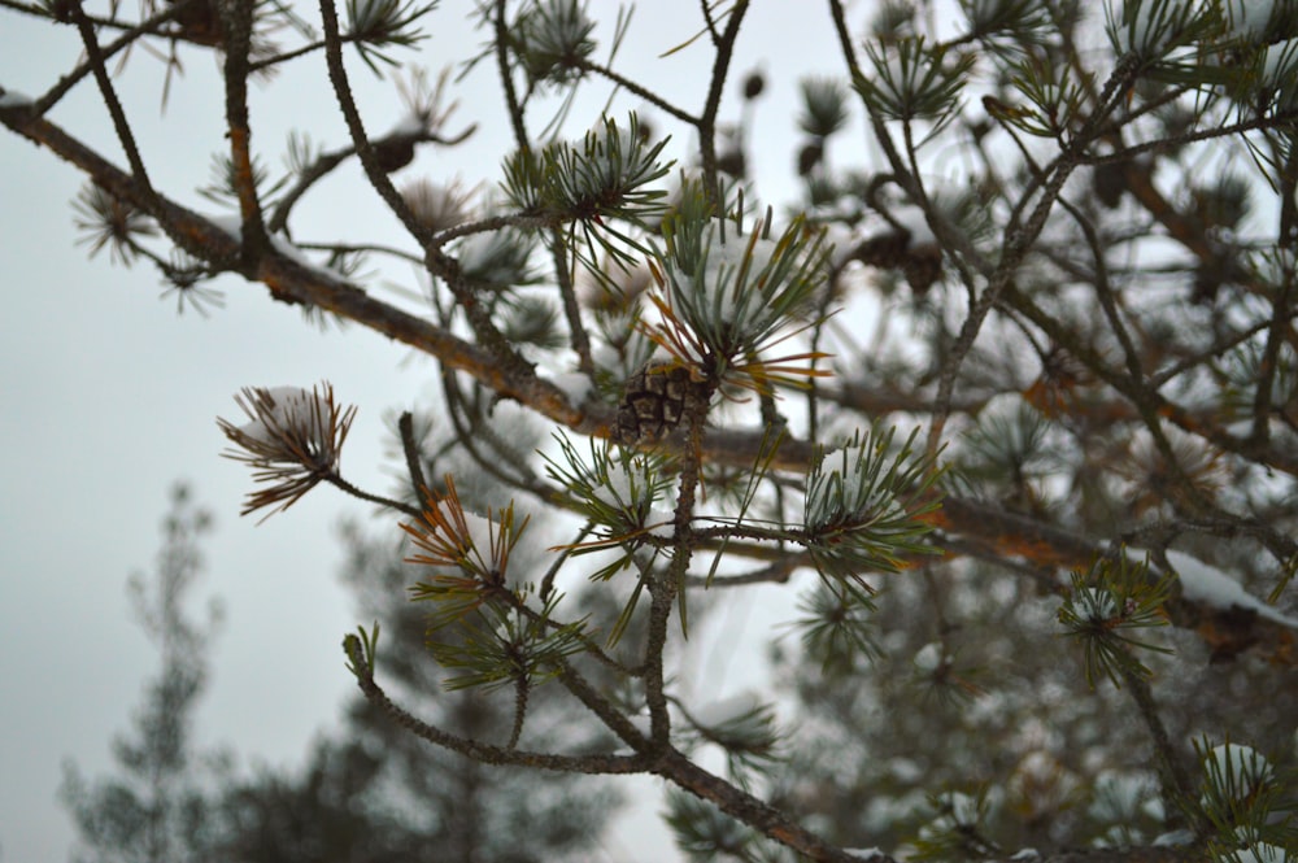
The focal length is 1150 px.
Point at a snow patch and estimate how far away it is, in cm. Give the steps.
Position in the image: (286, 412)
Endpoints: (240, 431), (325, 397)
Span in the image = sqrt((325 - 240)^2 + (431 - 397)^2) = 92 px
Physical span ≈ 4.3 cm
Distance = focal length * physical span / span in the image = 1150 * 4.3 / 92 = 53.8 cm
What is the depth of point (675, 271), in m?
0.374
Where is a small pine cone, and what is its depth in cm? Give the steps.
Position in the image: (656, 402)
Endpoints: (612, 437), (689, 375)
Span in the image = sqrt((689 - 612)^2 + (437 - 375)^2) = 99 px
Physical span ≈ 3.6 cm
Distance = focal length * physical span / span in the image = 1150 * 3.6 / 99 = 41.8 cm
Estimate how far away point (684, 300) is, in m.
0.369
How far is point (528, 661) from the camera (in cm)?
48.0
